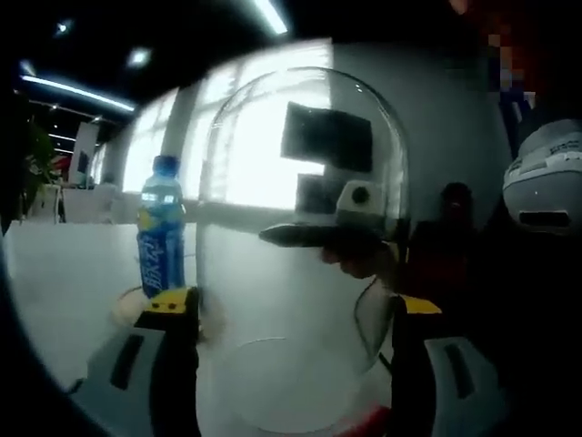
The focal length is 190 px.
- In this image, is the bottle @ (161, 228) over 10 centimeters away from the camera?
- yes
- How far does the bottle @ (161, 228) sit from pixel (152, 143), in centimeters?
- 325.6 centimeters
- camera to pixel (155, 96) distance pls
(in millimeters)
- 2478 millimeters
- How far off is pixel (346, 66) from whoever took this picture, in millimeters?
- 1380 millimeters
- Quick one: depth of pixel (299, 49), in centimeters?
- 157.4 centimeters
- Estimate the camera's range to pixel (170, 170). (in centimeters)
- 20.1 centimeters
